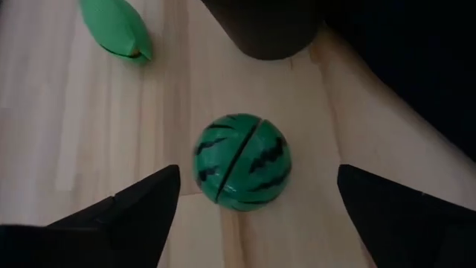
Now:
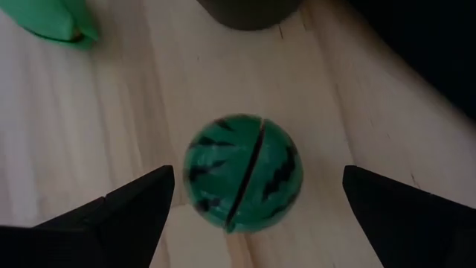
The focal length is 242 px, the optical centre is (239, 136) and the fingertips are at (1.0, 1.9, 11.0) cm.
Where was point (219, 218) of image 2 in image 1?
[212, 190]
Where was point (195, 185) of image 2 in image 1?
[199, 158]
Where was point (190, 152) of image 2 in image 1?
[200, 135]
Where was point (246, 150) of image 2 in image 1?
[242, 134]
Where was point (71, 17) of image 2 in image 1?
[134, 39]
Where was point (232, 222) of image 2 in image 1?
[222, 193]
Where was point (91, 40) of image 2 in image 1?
[145, 58]
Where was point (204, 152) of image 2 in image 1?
[211, 133]
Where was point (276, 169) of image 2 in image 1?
[264, 151]
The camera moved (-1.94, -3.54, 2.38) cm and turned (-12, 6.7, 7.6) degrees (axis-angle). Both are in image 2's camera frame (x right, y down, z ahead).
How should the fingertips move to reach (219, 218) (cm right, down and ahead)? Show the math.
Match in image 1: (212, 190)
Lens distortion: small
Corrected for the turn = (212, 190) rotated by (12, -6.7, -7.6) degrees = (188, 144)
Disparity in y = 144 - 218 = -74 px
Pixels from centre = 144 - 136 = 8 px
Depth = (focal length × move down - pixels from centre × move ahead) / disparity = (242 × (-3.54) - 8 × 2.38) / (-74) = (-856.68 - 19.04) / (-74) = -875.72 / (-74) = 11.8 cm
Right of the camera = (x - centre x) × depth / focal length = (219 - 239) × 11.8 / 242 = -1.0 cm
Down from the camera = (y - centre y) × depth / focal length = (218 - 136) × 11.8 / 242 = 4.0 cm
Offset = (right, down, depth) - fingertips = (-1.0, 4.0, 11.8) - (1.0, 1.9, 11.0) = (-2.0, 2.1, 0.8) cm
Between the fingers? no
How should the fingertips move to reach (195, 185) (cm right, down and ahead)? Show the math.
Match in image 1: (199, 158)
Lens distortion: small
Corrected for the turn = (199, 158) rotated by (12, -6.7, -7.6) degrees = (169, 114)
Disparity in y = 114 - 185 = -71 px
Pixels from centre = 114 - 136 = -22 px
Depth = (focal length × move down - pixels from centre × move ahead) / disparity = (242 × (-3.54) - (-22) × 2.38) / (-71) = (-856.68 - (-52.36)) / (-71) = -804.32 / (-71) = 11.3 cm
Right of the camera = (x - centre x) × depth / focal length = (195 - 239) × 11.3 / 242 = -2.1 cm
Down from the camera = (y - centre y) × depth / focal length = (185 - 136) × 11.3 / 242 = 2.3 cm
Offset = (right, down, depth) - fingertips = (-2.1, 2.3, 11.3) - (1.0, 1.9, 11.0) = (-3.1, 0.4, 0.3) cm
Between the fingers? maybe
